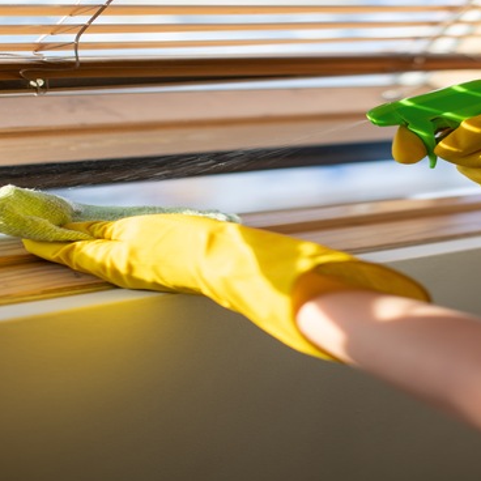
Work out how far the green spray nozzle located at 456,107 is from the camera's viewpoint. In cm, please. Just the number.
98.0
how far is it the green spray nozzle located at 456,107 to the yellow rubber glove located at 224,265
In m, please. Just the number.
0.202
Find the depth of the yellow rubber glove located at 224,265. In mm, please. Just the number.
895
